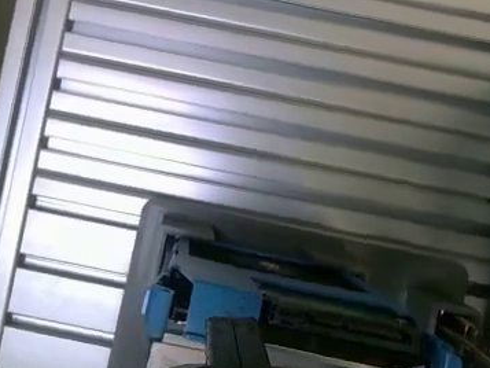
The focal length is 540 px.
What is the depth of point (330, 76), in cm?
35.8
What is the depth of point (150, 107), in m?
0.361
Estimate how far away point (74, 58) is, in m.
0.365
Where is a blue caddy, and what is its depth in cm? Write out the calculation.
Position in the image: (159, 306)
Endpoints: (151, 285), (447, 343)
Span in the image = √((447 - 151)² + (343 - 285)²) = 302 px
True span ≈ 11.2 cm
Distance from the camera = focal length · true span / span in the image = 540 · 11.2 / 302 = 20.0 cm
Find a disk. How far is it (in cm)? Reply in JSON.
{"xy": [301, 286], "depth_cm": 23.4}
